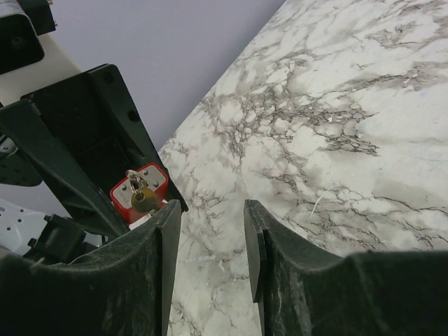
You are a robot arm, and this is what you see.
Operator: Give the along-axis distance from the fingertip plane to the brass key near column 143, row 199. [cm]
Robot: About 0.6 cm.
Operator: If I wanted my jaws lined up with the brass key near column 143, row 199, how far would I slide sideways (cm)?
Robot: From here, 3.9 cm left.
